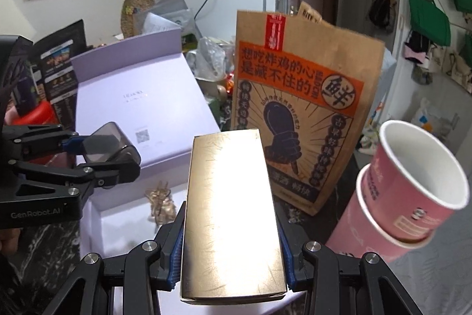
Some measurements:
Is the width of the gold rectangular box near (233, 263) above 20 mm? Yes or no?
Yes.

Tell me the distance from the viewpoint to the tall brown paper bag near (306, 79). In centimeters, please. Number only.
17.8

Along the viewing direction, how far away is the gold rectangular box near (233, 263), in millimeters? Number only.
78

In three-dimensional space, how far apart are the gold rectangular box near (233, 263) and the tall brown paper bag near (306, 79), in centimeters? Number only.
17.0

